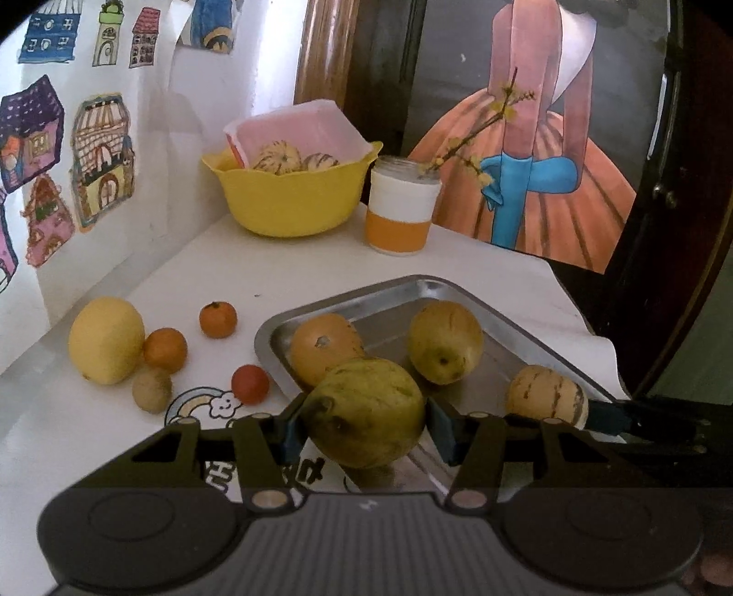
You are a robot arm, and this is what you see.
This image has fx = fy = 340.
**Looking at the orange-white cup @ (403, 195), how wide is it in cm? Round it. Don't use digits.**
seven centimetres

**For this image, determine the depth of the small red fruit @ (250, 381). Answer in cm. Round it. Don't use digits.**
nineteen centimetres

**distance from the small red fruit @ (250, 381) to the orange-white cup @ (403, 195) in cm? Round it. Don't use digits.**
twenty-six centimetres

